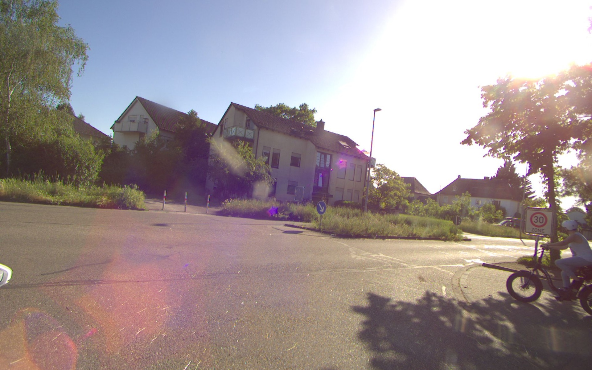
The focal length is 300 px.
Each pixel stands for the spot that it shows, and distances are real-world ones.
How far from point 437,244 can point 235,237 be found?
10576 millimetres

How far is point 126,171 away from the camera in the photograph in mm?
26218

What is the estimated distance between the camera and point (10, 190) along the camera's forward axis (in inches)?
460

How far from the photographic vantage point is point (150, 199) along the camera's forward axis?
1911 centimetres

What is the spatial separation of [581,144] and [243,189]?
19588 millimetres

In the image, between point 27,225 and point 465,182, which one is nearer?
point 27,225

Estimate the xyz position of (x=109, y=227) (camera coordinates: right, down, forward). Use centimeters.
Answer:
(-507, 88, 821)

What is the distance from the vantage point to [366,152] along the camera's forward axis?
37.9 metres

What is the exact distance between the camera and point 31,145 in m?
17.3

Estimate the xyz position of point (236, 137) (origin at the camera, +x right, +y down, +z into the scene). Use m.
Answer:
(-5.47, -4.88, 27.53)

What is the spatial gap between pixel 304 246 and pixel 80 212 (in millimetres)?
8139

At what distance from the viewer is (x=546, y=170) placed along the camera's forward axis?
10.0 meters

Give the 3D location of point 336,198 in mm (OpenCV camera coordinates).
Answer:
(4228, 575, 32908)

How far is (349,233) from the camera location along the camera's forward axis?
1321 cm

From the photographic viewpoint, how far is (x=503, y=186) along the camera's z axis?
6843 centimetres

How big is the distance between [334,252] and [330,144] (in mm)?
25407

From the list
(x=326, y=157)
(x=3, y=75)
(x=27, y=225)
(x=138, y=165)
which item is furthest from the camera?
(x=326, y=157)

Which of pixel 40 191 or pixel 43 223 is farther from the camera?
pixel 40 191

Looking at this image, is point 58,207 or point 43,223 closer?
point 43,223

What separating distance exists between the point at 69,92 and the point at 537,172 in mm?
25551

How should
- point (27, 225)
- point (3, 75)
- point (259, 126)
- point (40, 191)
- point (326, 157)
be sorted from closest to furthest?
point (27, 225)
point (40, 191)
point (3, 75)
point (259, 126)
point (326, 157)

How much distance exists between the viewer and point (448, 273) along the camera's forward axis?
8154mm

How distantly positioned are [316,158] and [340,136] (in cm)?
1032
